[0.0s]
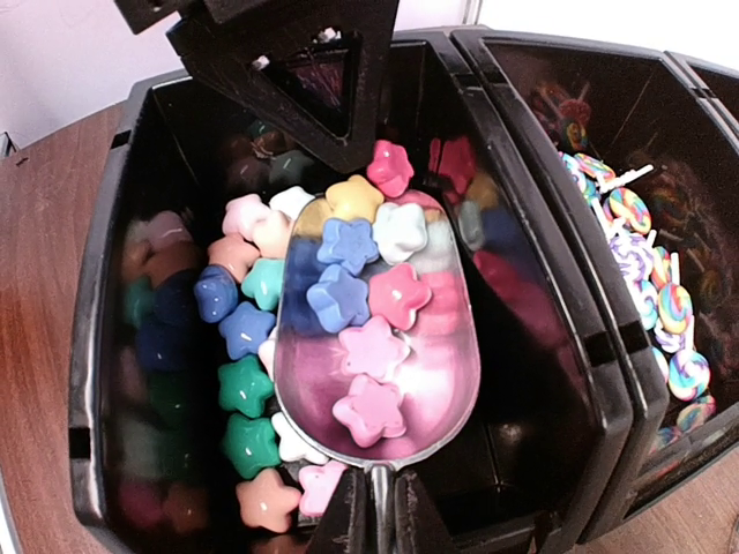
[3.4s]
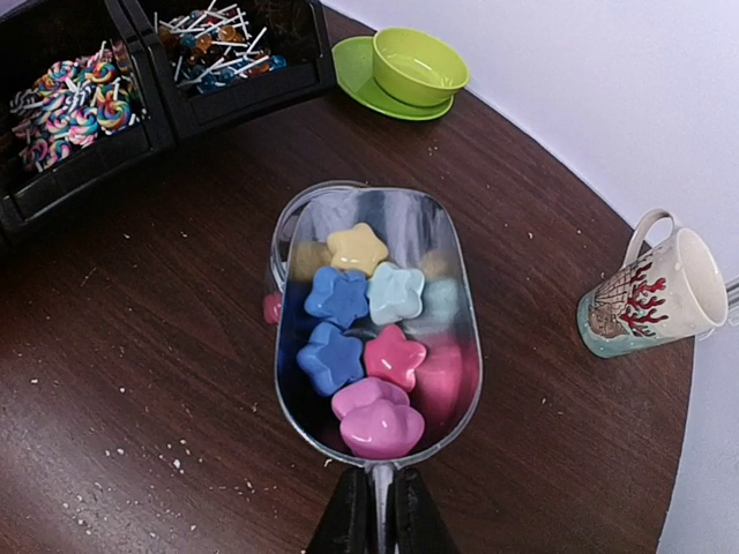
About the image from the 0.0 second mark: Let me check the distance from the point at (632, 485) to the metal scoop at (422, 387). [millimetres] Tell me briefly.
Around 66 mm, point to point.
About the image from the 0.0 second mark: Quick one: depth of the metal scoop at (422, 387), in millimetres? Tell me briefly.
Approximately 109 mm.
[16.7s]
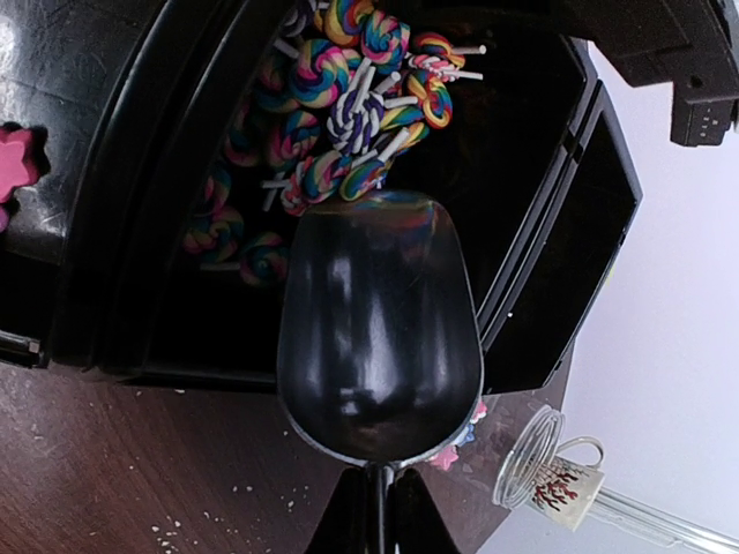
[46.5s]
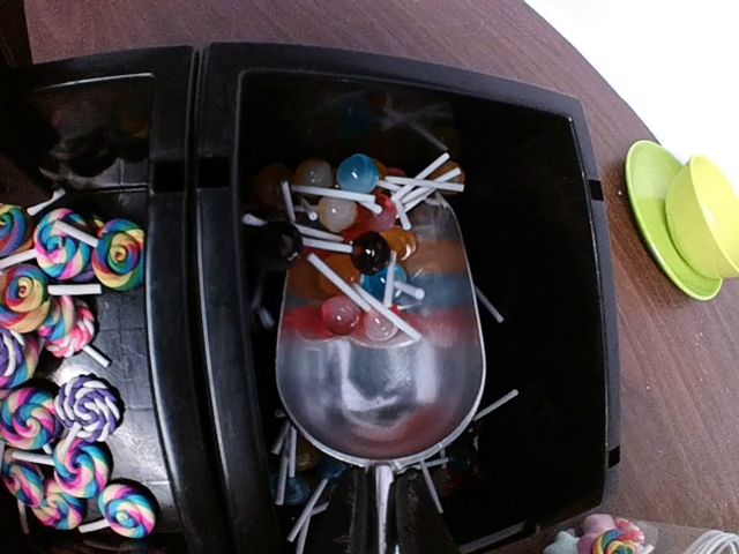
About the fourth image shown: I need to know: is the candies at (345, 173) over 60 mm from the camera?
Yes.
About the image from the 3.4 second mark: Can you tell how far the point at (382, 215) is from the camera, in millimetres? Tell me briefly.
Maybe 146 mm.
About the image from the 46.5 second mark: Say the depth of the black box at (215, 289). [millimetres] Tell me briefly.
72 mm, roughly.
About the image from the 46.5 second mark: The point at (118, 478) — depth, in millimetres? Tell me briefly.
118 mm or so.
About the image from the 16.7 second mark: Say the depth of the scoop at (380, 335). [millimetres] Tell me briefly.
About 113 mm from the camera.
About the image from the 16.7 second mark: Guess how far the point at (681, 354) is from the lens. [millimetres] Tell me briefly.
Looks like 463 mm.
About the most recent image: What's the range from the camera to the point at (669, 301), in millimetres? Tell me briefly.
252 mm or so.
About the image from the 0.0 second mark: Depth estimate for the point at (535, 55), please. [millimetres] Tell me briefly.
Approximately 132 mm.
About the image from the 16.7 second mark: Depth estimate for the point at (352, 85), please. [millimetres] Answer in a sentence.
It's roughly 124 mm from the lens.
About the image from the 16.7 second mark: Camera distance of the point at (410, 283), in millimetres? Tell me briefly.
119 mm or so.
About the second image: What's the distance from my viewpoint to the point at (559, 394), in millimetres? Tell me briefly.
Maybe 324 mm.
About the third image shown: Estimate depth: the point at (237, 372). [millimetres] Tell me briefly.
Approximately 117 mm.
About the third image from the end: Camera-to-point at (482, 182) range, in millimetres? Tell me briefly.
About 401 mm from the camera.
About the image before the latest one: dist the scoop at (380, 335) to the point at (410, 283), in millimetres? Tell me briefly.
Around 18 mm.
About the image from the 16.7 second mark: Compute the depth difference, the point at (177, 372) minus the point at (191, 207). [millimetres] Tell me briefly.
42 mm.
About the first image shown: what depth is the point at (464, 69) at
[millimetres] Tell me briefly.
Around 114 mm.
